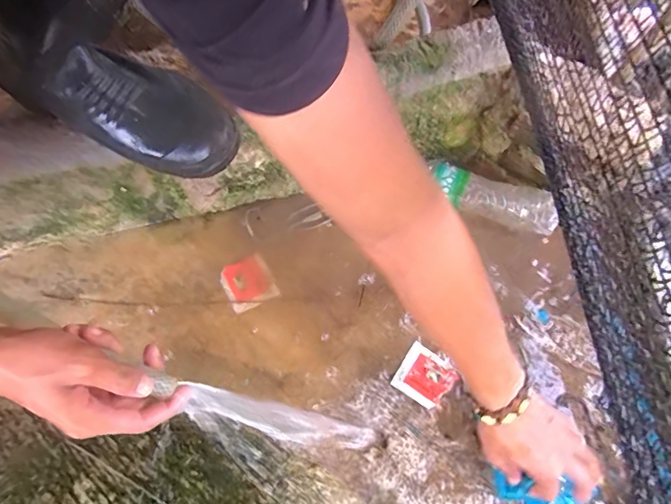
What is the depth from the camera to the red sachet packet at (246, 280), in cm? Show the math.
Edges: (225, 292), (270, 270)
Real size across the view ≈ 7.0 cm
Size in pixels = √((270 − 225)² + (292 − 270)²) = 50 px
Focal length ≈ 440 px
Distance from the camera = focal length × real size ÷ size in pixels = 440 × 7.0 ÷ 50 = 61.6 cm
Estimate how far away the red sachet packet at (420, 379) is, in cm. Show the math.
Edges: (403, 358), (449, 391)
Real size across the view ≈ 7.1 cm
Size in pixels = √((449 − 403)² + (391 − 358)²) = 57 px
Distance from the camera = focal length × real size ÷ size in pixels = 440 × 7.1 ÷ 57 = 54.8 cm
